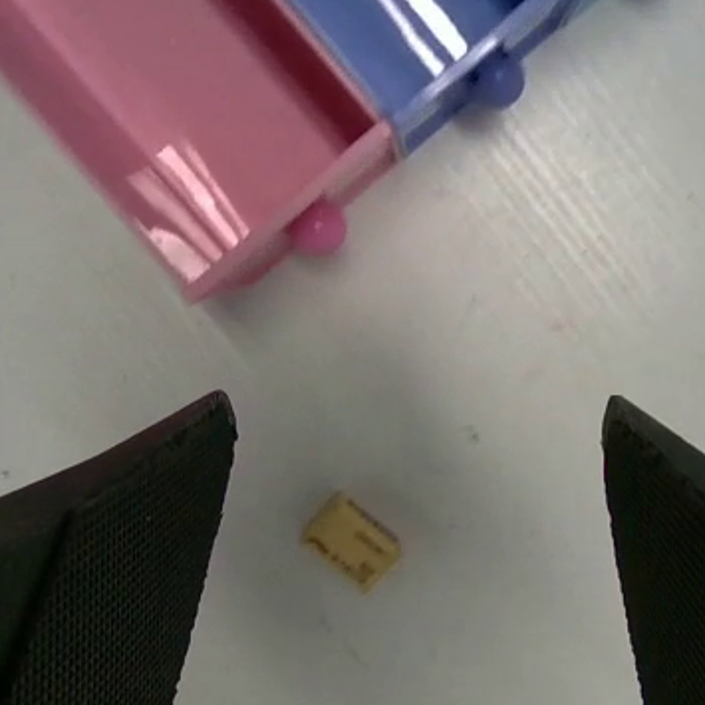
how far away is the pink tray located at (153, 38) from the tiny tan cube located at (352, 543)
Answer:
19.5 cm
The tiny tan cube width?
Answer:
2.3 cm
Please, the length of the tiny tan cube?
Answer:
3.4 cm
